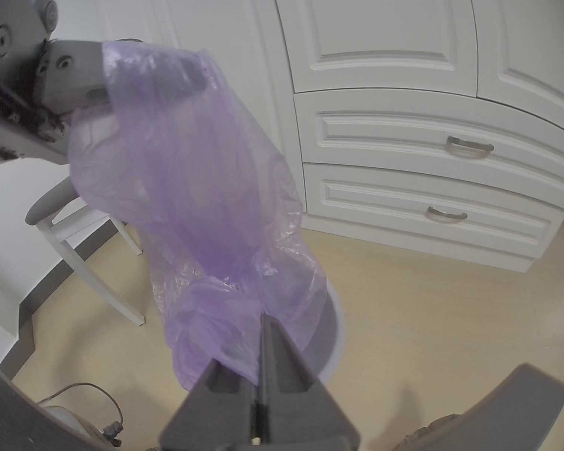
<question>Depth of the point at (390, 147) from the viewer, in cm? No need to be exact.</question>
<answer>39 cm</answer>
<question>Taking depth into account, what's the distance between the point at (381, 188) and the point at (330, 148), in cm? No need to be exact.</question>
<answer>17 cm</answer>
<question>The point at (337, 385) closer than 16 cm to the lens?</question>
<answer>no</answer>
